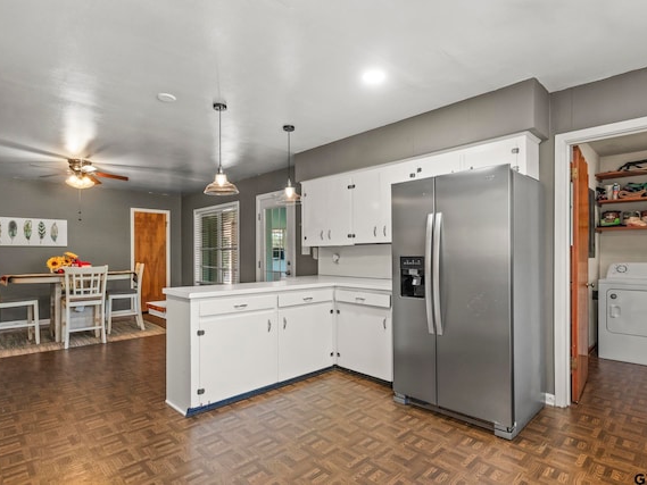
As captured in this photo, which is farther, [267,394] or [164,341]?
[164,341]

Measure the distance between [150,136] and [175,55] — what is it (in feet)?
6.30

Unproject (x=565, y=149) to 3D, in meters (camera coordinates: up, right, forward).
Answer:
(0.71, 1.85, 2.91)

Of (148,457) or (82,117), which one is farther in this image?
(82,117)

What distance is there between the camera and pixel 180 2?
193 centimetres

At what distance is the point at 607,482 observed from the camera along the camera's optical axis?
1.91 m

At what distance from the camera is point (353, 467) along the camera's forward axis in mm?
2099

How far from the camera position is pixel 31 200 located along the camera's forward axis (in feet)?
21.0

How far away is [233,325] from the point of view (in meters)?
2.98

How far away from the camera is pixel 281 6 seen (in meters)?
1.96

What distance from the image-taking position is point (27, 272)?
6.41 metres

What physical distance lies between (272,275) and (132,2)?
4.27 m

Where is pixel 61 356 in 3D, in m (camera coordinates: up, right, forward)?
(-1.31, -3.00, 4.49)

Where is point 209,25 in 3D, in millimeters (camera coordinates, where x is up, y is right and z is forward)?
(1189, -622, 2120)

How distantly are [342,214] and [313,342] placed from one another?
1396 millimetres

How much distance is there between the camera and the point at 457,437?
7.92 ft

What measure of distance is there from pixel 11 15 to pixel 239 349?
96.1 inches

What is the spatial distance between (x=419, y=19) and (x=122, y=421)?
319 centimetres

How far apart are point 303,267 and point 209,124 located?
2232mm

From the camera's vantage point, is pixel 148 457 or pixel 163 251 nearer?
pixel 148 457

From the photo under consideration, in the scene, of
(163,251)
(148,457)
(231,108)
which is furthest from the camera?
(163,251)

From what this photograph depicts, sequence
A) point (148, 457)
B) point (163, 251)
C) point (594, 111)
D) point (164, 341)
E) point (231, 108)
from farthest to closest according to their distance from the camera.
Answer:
point (163, 251), point (164, 341), point (231, 108), point (594, 111), point (148, 457)

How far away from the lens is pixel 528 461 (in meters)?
2.13
